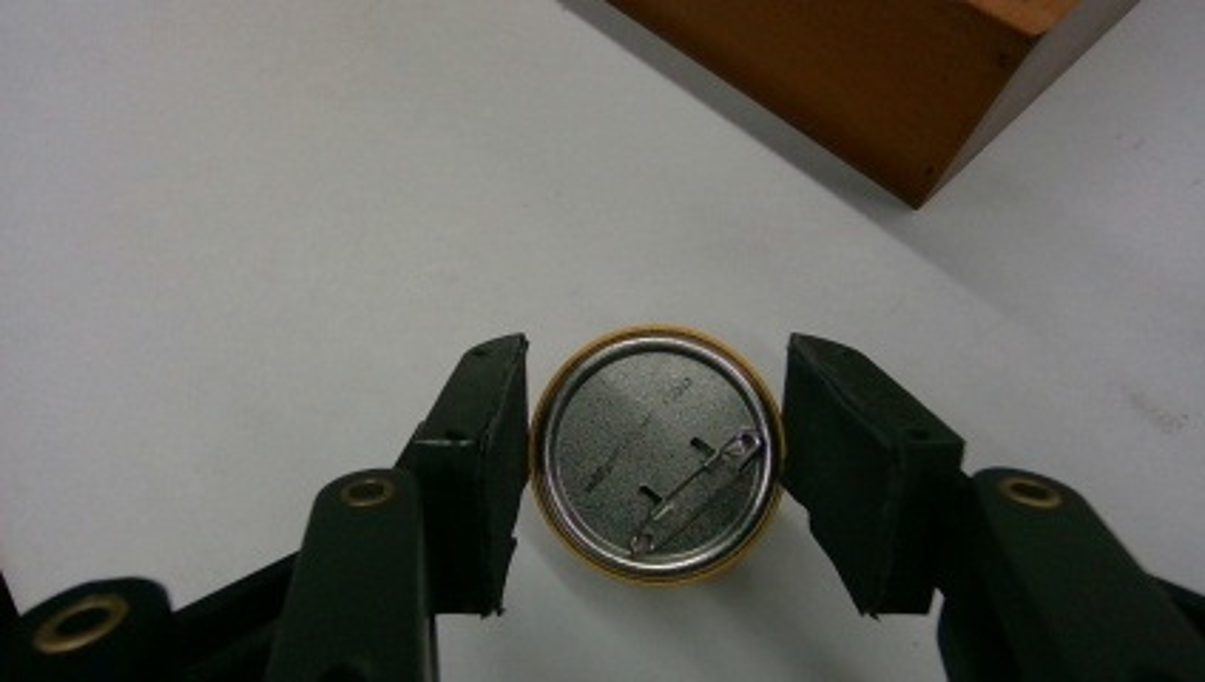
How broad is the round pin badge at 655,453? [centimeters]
Close to 3.6 centimeters.
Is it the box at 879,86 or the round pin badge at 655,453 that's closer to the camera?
That's the round pin badge.
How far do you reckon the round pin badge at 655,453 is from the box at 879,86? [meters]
0.103 meters
